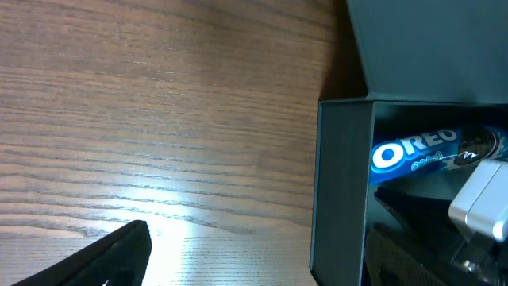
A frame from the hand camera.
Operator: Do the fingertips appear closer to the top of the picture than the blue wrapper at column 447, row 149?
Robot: no
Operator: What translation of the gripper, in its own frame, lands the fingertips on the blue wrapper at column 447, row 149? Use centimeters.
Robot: 17.3 centimeters to the right, then 3.4 centimeters down, then 13.4 centimeters forward
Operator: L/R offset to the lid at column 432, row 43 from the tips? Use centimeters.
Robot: 13.7 centimeters to the right
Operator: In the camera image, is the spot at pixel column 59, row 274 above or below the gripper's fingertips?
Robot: below
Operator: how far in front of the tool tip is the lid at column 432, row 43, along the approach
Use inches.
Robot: 5.5 inches
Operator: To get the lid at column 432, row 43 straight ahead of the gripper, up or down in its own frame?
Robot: up
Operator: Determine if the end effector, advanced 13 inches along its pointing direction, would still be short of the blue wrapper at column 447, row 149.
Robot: no
